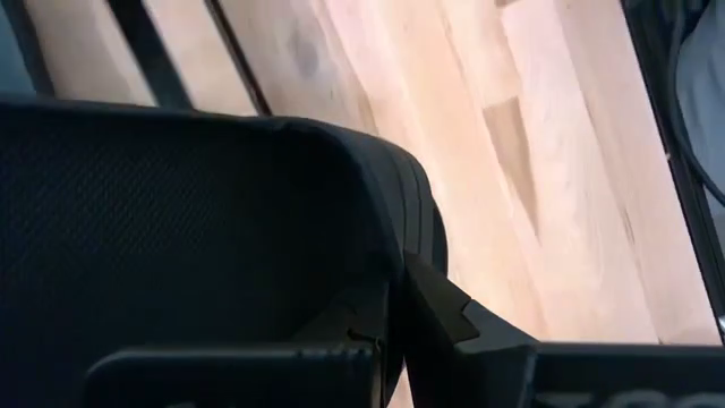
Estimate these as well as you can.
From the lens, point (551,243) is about 323 millimetres away.
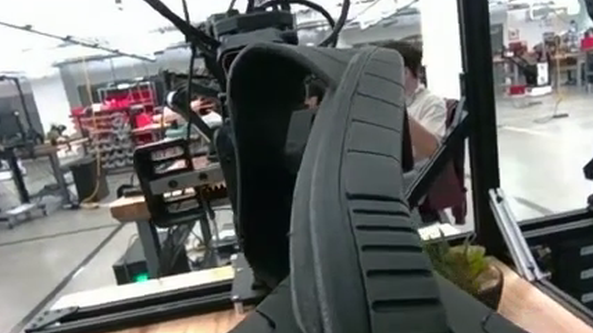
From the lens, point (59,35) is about 5190 millimetres away.
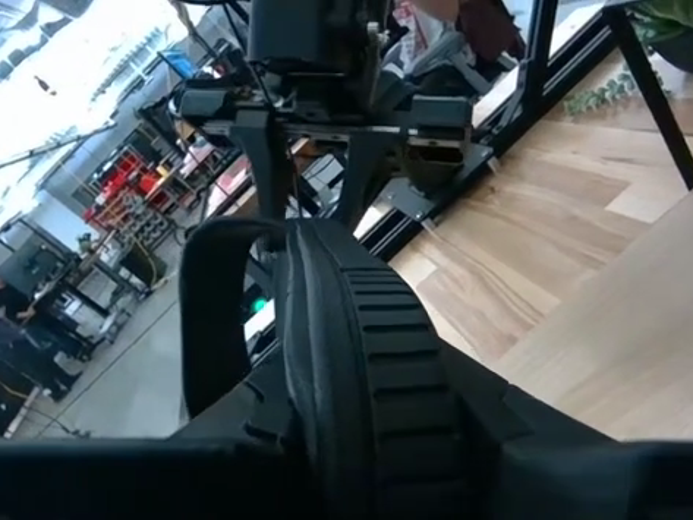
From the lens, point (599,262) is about 386 millimetres away.
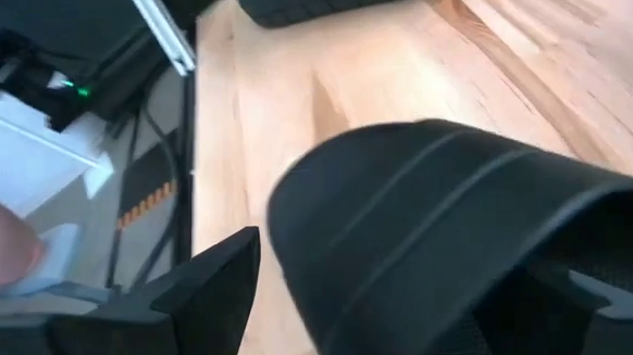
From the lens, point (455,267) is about 81 millimetres away.
